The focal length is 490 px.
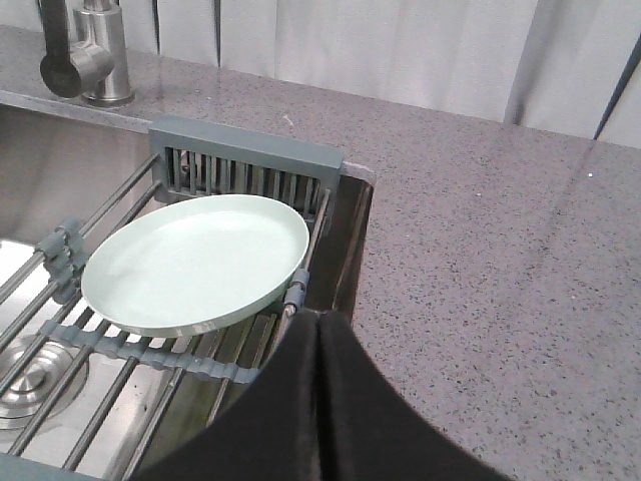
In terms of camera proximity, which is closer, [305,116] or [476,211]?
[476,211]

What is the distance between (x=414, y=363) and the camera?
0.299 m

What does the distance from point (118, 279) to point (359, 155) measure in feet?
0.829

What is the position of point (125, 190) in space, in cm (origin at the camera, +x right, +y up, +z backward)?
(-17.4, 3.0, -45.1)

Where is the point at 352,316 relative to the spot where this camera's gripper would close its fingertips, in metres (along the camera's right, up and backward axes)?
(0.021, -0.031, -0.208)

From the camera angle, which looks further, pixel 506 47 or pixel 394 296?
pixel 506 47

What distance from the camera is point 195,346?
378 mm

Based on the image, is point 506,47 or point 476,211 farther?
point 506,47

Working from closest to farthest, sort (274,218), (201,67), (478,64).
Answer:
1. (274,218)
2. (478,64)
3. (201,67)

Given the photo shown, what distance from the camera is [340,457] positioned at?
0.065m

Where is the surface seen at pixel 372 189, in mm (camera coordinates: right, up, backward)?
(49, 32, -466)

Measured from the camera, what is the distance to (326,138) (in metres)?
0.527

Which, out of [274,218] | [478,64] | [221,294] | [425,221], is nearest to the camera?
[221,294]

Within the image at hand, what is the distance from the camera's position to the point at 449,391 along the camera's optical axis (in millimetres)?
284

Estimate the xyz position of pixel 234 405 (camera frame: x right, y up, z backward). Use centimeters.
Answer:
(-1.3, -2.8, -7.7)

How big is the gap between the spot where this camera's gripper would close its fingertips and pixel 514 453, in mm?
189

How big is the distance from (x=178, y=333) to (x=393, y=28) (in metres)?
0.430

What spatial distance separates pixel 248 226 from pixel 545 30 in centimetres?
40.1

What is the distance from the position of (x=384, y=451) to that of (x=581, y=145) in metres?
0.613

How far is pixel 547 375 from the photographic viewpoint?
0.983ft

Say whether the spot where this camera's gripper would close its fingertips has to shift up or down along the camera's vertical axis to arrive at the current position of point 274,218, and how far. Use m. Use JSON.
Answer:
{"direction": "up", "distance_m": 0.035}

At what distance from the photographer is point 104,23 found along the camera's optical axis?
0.475 meters

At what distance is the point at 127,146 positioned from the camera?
516 millimetres

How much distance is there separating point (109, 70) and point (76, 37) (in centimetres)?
4.0

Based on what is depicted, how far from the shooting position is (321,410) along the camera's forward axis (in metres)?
0.102

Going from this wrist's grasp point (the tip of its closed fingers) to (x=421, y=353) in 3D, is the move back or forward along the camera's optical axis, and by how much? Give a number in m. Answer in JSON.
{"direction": "forward", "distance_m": 0.185}

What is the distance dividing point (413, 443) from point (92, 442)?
0.311 metres
